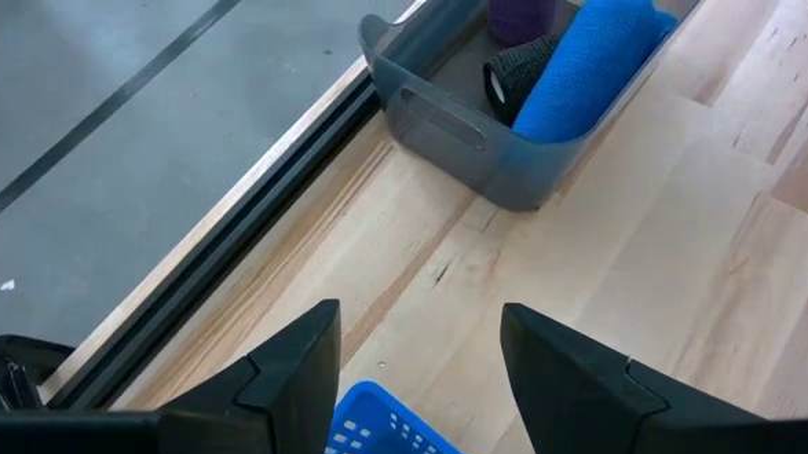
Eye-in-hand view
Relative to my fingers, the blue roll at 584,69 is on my right.
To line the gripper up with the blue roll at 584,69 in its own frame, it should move 0.098 m right and 0.067 m up.
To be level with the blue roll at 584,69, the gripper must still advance 0.159 m.
